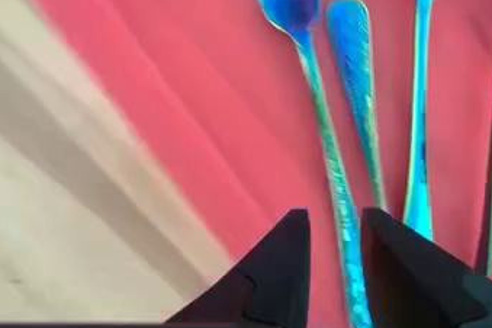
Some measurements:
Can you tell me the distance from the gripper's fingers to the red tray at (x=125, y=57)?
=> From the fingertips, the distance to the red tray at (x=125, y=57) comes to 0.127 m.
